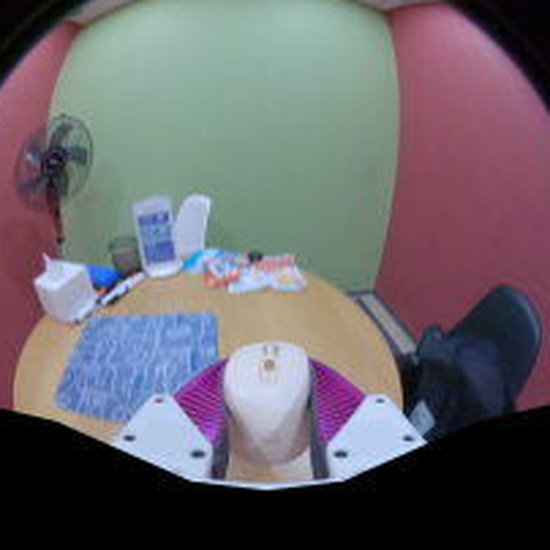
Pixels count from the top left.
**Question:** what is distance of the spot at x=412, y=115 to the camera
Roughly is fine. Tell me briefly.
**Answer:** 1075 mm, roughly.

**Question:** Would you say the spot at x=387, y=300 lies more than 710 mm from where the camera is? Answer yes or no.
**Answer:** Yes.

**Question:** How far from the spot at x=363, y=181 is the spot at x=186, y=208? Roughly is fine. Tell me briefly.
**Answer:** Around 1108 mm.

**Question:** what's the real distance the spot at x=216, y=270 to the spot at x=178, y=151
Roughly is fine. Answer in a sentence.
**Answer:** That's roughly 933 mm.

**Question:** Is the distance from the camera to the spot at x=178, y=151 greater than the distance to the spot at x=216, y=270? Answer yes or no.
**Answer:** Yes.

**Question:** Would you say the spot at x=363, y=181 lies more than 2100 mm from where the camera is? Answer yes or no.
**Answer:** No.

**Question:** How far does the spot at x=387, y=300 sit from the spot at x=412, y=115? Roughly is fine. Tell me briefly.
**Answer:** roughly 1374 mm

